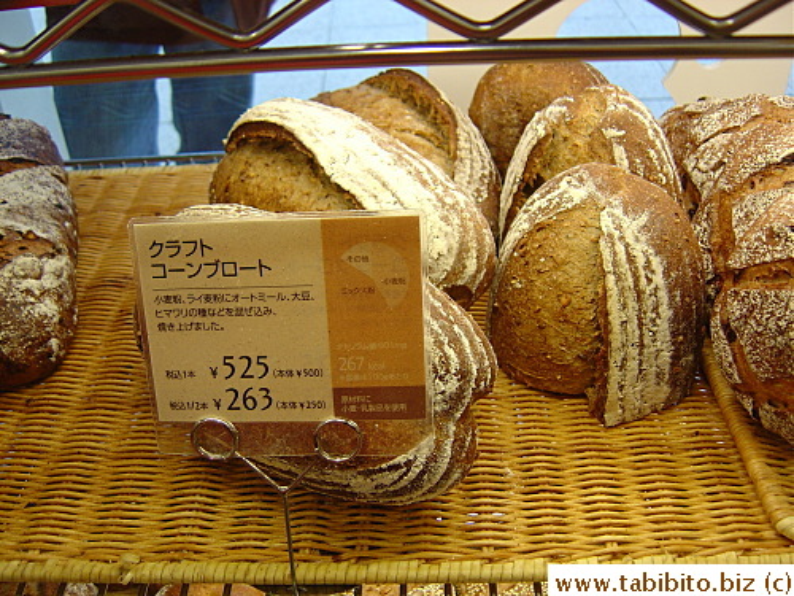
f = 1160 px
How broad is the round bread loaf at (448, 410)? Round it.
I'd put it at 5 in.
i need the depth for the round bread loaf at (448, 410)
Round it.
Roughly 23 in.
